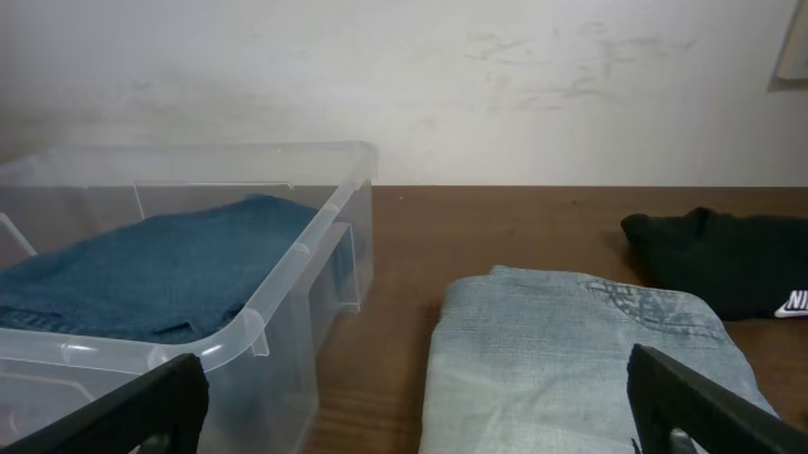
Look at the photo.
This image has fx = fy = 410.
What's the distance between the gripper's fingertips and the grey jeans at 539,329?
20 centimetres.
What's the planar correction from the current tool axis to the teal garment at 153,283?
Left by 20 centimetres, down by 11 centimetres.
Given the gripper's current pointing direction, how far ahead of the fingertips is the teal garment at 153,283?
21 centimetres.
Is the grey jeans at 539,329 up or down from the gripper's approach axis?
Down.
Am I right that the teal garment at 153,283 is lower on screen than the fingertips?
No.
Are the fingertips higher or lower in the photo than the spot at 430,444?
Higher.
